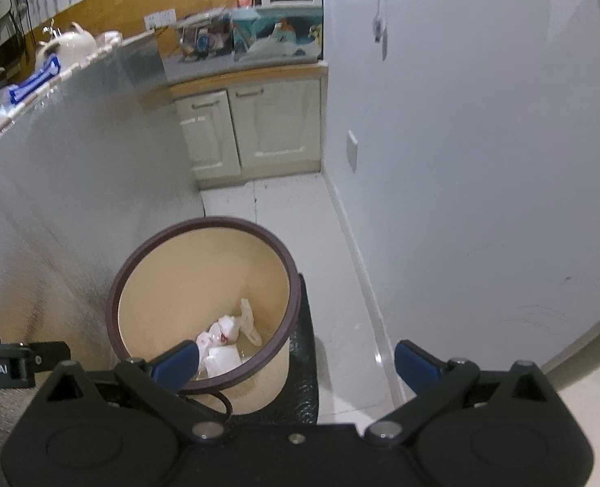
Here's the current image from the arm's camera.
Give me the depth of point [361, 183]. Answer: 85.0 centimetres
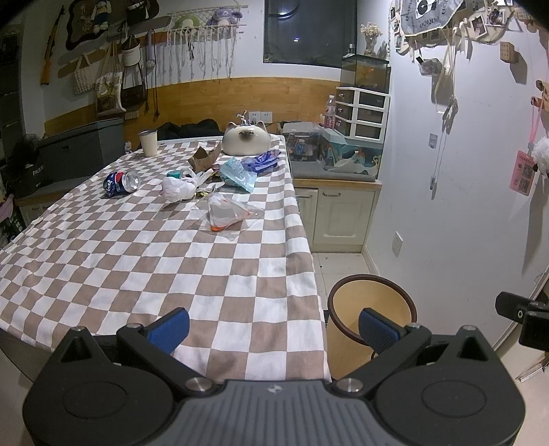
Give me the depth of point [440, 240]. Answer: 83.1 centimetres
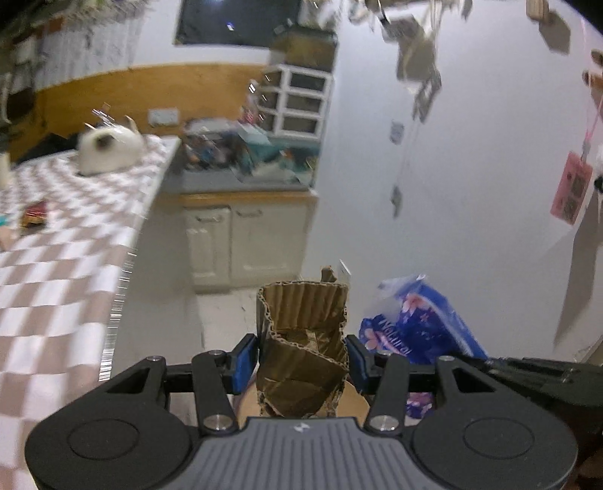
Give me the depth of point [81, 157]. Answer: 44.9 centimetres
